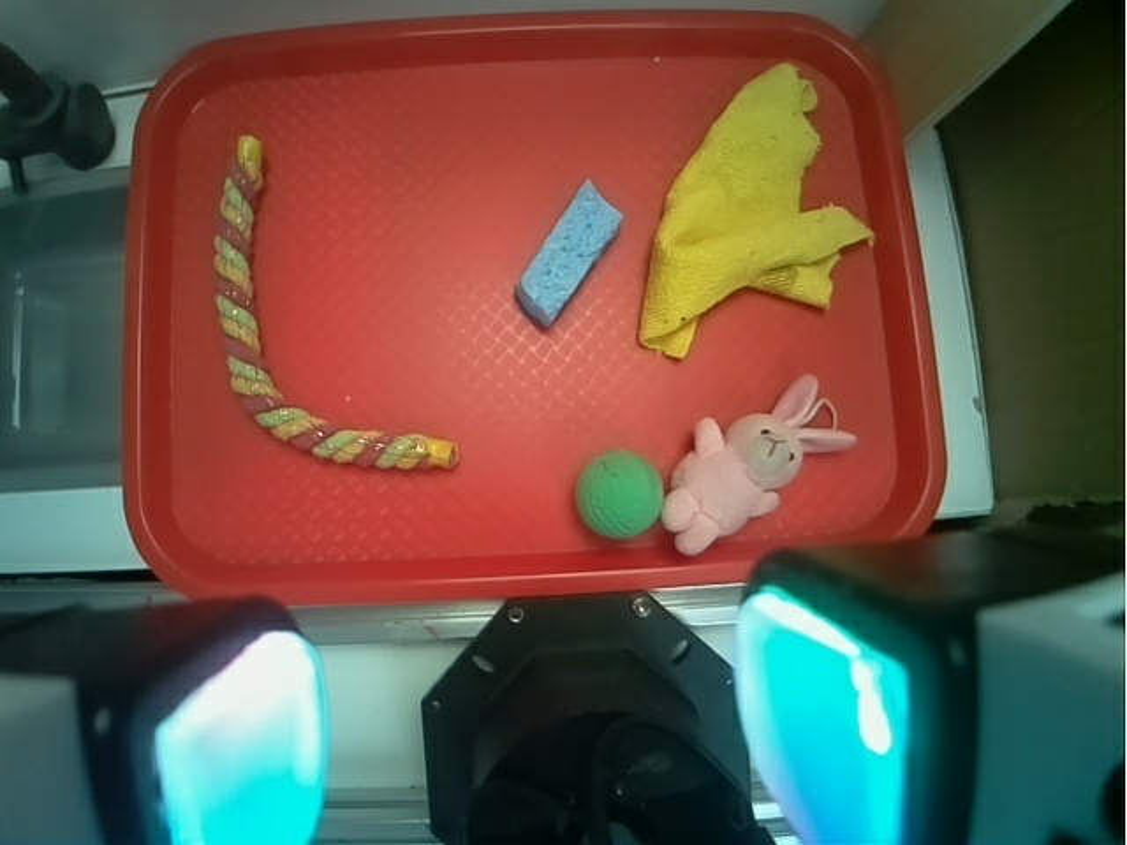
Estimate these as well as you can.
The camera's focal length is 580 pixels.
To grasp the ball, the gripper must open about 0.038 m.
